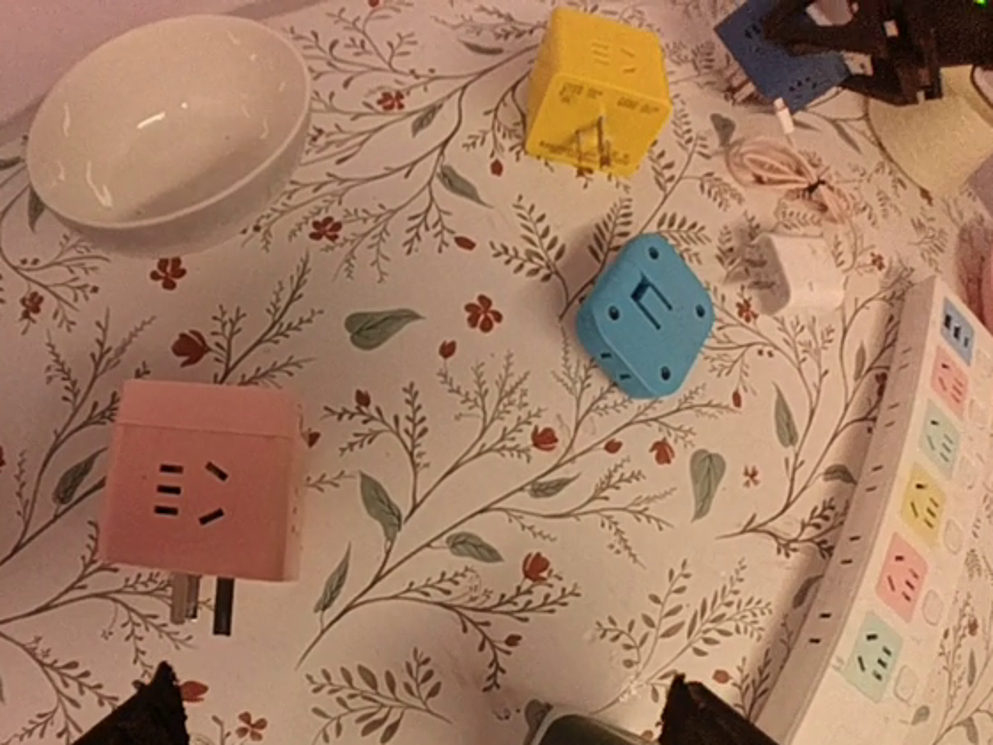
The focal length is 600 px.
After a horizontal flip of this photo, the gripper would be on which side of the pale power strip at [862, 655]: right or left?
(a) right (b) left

(a)

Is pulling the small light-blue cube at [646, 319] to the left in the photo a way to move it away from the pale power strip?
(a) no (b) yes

(b)

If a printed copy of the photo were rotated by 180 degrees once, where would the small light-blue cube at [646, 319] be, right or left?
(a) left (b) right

(a)

